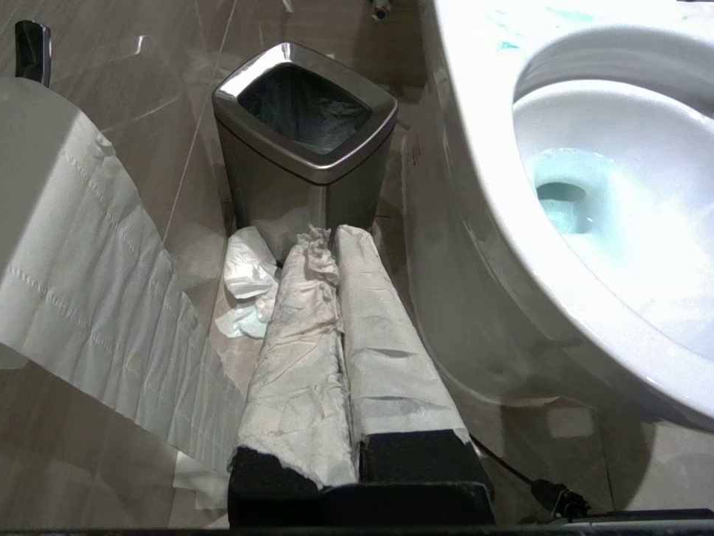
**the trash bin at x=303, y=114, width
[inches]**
approximately 10.1 in

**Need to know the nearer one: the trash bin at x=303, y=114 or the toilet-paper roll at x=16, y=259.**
the toilet-paper roll

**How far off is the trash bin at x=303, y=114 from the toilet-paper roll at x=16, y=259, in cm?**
approximately 64.4 cm

